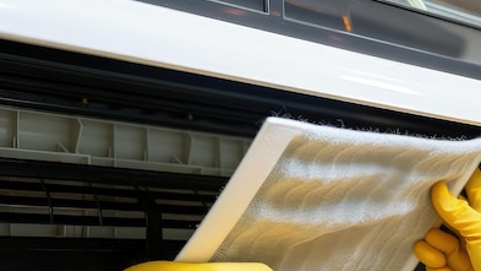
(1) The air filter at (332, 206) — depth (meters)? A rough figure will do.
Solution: 1.05 meters
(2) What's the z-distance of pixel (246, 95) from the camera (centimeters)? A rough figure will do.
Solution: 105 centimeters
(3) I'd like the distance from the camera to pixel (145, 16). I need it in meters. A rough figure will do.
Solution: 0.87 meters
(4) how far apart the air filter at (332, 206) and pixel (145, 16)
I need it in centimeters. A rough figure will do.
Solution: 28 centimeters
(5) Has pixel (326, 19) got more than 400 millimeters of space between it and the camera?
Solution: yes
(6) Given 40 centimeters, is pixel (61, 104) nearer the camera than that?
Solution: no
